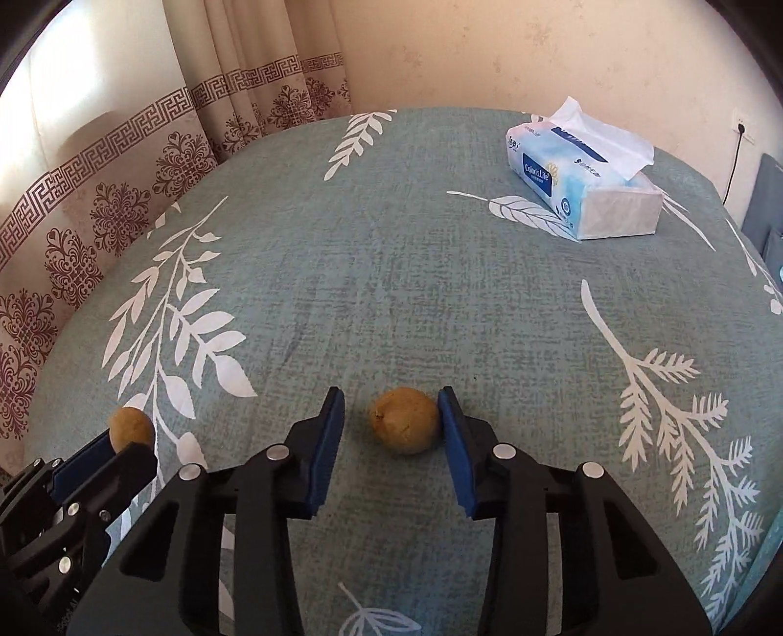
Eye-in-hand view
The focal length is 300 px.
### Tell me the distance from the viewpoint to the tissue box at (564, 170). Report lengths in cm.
16.1 cm

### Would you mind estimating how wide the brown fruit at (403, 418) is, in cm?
2.5 cm

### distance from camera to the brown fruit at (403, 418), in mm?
105 mm

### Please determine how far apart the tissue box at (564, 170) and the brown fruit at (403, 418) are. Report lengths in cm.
18.7 cm

